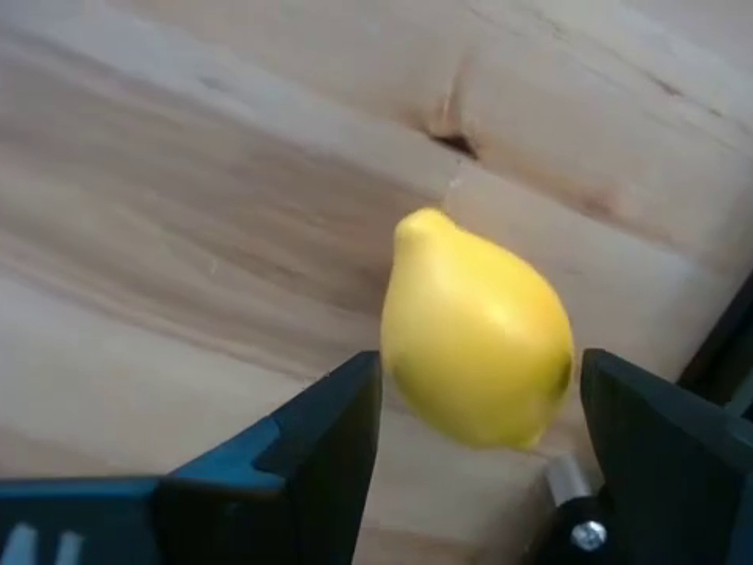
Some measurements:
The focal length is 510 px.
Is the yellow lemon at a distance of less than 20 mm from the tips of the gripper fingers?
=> yes
